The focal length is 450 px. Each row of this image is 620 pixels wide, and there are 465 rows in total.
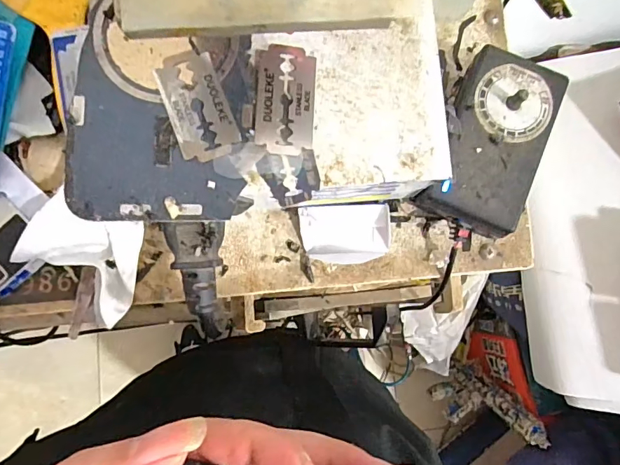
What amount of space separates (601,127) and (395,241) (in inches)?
25.40

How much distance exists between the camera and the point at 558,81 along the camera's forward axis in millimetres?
222

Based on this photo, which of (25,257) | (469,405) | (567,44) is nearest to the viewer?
(25,257)

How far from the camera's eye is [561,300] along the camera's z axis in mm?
706

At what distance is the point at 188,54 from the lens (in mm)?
175

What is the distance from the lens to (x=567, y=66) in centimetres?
71.0

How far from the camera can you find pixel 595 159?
697mm

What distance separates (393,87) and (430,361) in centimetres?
92.6

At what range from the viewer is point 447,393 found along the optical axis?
1071 millimetres

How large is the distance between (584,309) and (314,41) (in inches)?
27.68

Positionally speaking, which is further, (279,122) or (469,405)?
(469,405)

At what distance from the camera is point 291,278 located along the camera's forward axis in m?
0.25

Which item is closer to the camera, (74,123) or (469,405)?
(74,123)

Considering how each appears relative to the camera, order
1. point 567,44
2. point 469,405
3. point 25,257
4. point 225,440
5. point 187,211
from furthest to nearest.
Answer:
point 469,405 → point 567,44 → point 25,257 → point 187,211 → point 225,440

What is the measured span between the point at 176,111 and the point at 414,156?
0.09 metres

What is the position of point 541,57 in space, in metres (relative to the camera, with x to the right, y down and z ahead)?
(0.404, -0.305, 0.751)

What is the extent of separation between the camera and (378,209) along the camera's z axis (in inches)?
9.45

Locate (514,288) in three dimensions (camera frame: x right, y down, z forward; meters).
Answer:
(0.384, 0.105, 0.813)

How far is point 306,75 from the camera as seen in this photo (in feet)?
0.57

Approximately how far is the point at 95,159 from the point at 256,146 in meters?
0.06

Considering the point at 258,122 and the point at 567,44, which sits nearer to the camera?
the point at 258,122

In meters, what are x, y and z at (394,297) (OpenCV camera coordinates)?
(0.057, 0.043, 0.296)

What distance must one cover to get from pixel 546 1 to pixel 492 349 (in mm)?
907
